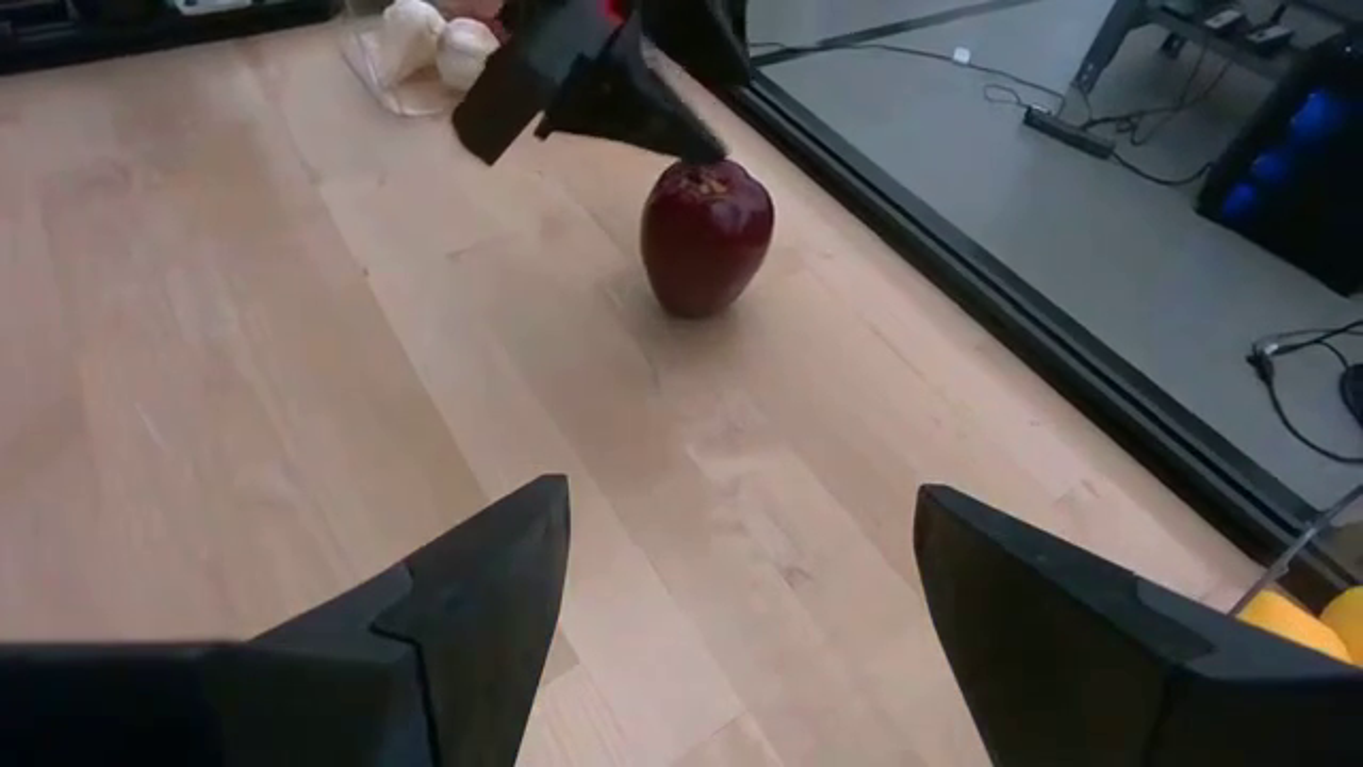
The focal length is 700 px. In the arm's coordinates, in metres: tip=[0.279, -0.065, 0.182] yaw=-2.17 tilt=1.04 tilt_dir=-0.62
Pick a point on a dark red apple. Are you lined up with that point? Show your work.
Dark red apple: pixel (708, 211)
Where the gripper would land if lowered straight down: (700, 759)
Offset right in the picture ~ 0.002 m
Offset up in the picture ~ 0.226 m
Picture right, in the arm's axes = (cos(yaw), sin(yaw)) = (cos(-2.17), sin(-2.17)) = (-0.564, -0.826)
Picture up, in the arm's axes = (-sin(yaw), cos(yaw)) = (0.826, -0.564)
Move = offset right * picture right + offset up * picture up = 0.002 * (-0.564, -0.826) + 0.226 * (0.826, -0.564) = (0.186, -0.129) m
New position = tip + move = (0.279, -0.065) + (0.186, -0.129) = (0.465, -0.194) m
Length of the move = sqrt(0.186**2 + (-0.129)**2) = 0.226 m
Lined up (within 0.02 m)? 0.226 >= 0.02, so no
